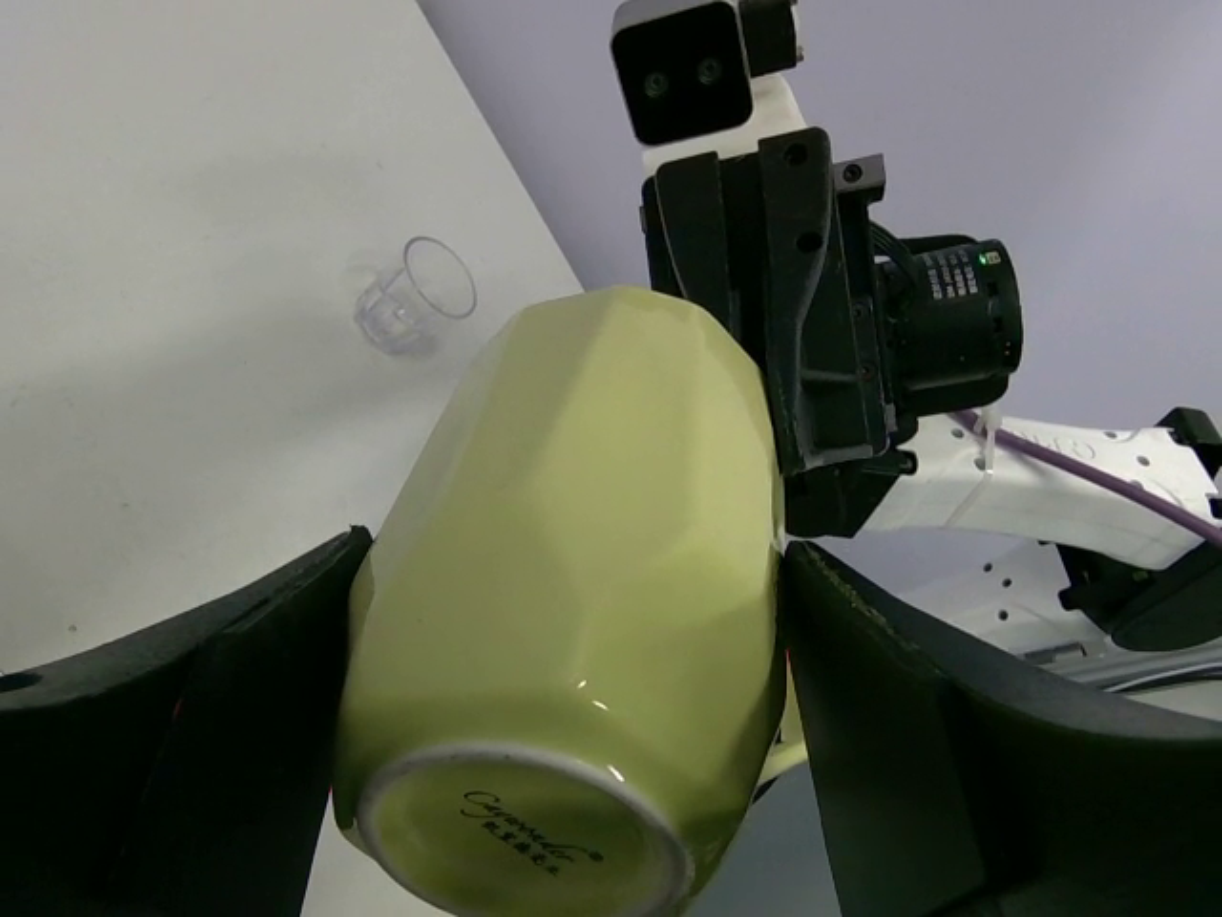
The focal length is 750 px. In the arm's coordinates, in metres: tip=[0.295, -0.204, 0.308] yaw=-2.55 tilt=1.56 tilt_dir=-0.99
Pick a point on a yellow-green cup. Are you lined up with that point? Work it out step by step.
Yellow-green cup: at (573, 556)
Going straight down, the gripper lands at: (48, 799)
Gap right in the picture: about -0.026 m (measured in the arm's xy plane; from this camera angle, the point appears right of the landing spot)
Gap up in the picture: about -0.023 m (measured in the arm's xy plane; from this camera angle, the point appears above the landing spot)
Picture right, in the arm's axes = (cos(yaw), sin(yaw)) = (cos(-2.55), sin(-2.55)) = (-0.830, -0.558)
Picture up, in the arm's axes = (-sin(yaw), cos(yaw)) = (0.558, -0.830)
Move = gap right * picture right + gap up * picture up = -0.026 * (-0.830, -0.558) + (-0.023) * (0.558, -0.830) = (0.009, 0.034) m
Goal = tip + move = (0.295, -0.204) + (0.009, 0.034) = (0.304, -0.170) m
Distance to move = sqrt(0.009^2 + 0.034^2) = 0.035 m
Lined up (within 0.02 m)? 0.035 >= 0.02, so no
